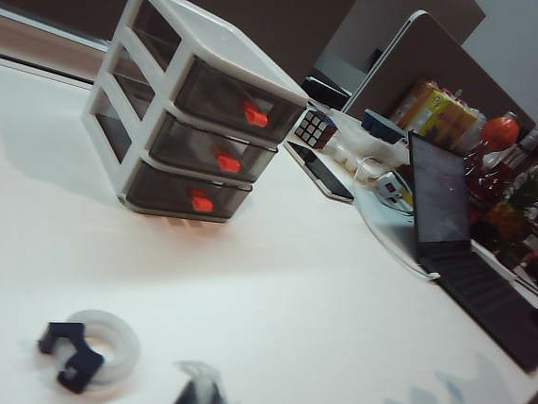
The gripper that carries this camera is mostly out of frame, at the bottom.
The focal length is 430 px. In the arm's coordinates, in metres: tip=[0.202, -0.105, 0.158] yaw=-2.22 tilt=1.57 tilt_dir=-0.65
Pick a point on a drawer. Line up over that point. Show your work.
Drawer: at (183, 145)
Where the gripper would land: below the image
Offset right in the image ≈ -0.023 m
Offset up in the image ≈ 0.294 m
Image right, in the arm's axes = (cos(yaw), sin(yaw)) = (cos(-2.22), sin(-2.22)) = (-0.605, -0.797)
Image up, in the arm's axes = (-sin(yaw), cos(yaw)) = (0.797, -0.605)
Move = offset right × image right + offset up × image up = -0.023 × (-0.605, -0.797) + 0.294 × (0.797, -0.605) = (0.248, -0.160) m
Target = tip + move = (0.202, -0.105) + (0.248, -0.160) = (0.450, -0.265) m
Length of the move = √(0.248² + (-0.160)²) = 0.295 m
Lined up before the move (within 0.02 m)? 0.295 ≥ 0.02, so no
